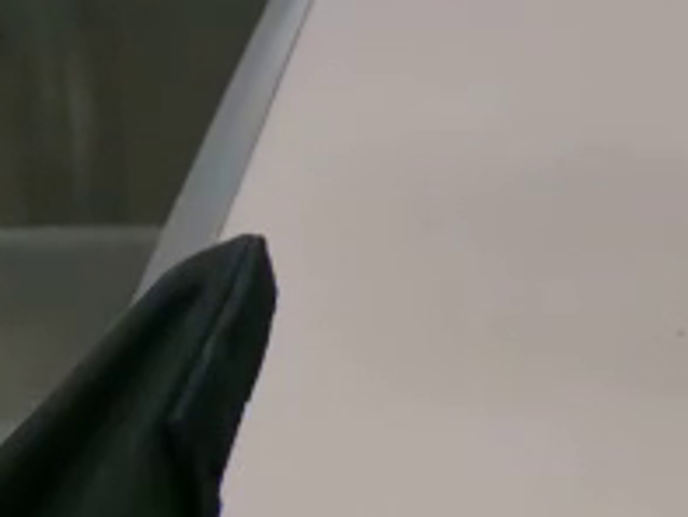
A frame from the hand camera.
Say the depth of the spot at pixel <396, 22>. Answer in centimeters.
Roughly 60.2 cm.
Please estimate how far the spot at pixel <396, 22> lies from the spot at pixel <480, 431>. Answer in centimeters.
Roughly 28.9 cm.
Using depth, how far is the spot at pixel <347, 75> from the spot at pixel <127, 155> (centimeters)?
Roughly 21.3 cm.
